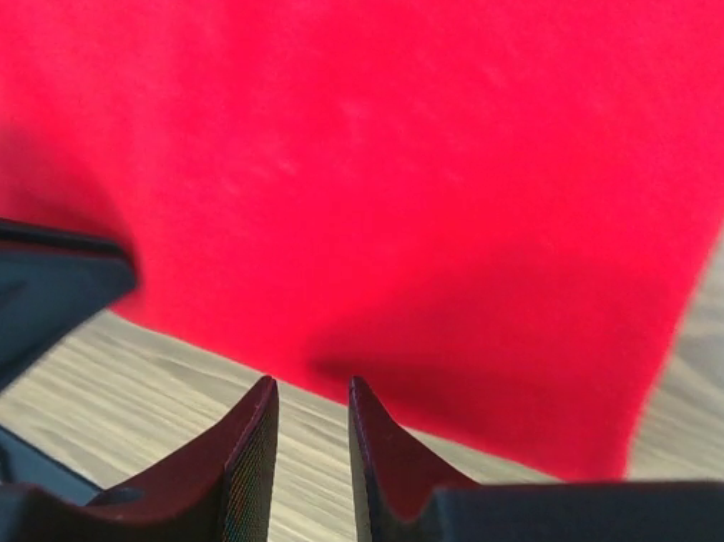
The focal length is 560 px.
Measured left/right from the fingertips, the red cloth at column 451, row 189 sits four centimetres to the right.
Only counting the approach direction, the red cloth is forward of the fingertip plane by three centimetres.
